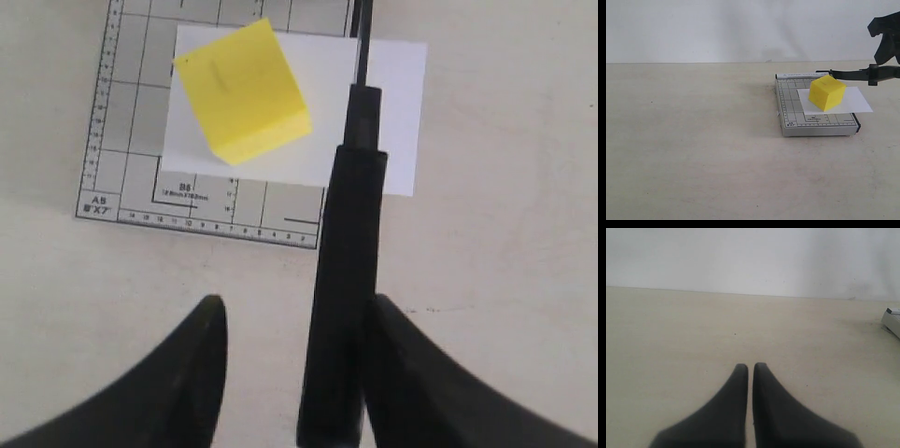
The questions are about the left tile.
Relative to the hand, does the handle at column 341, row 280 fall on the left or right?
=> right
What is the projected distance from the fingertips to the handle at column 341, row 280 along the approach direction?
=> about 0.6 in
